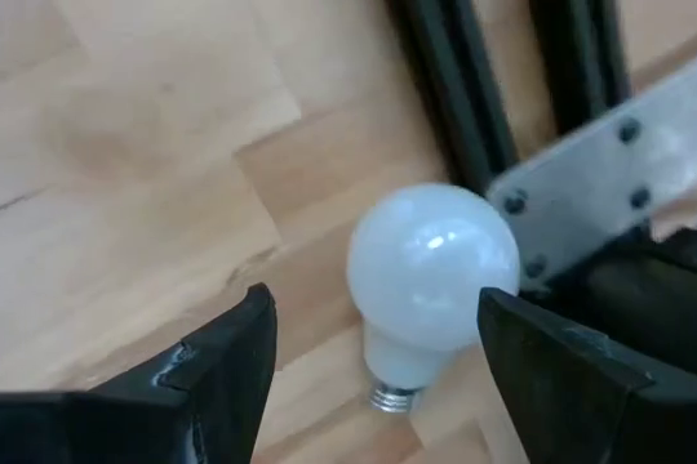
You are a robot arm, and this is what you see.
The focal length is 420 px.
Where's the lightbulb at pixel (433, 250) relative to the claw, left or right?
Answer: right
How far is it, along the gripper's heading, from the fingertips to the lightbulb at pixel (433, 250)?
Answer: around 0.031 metres
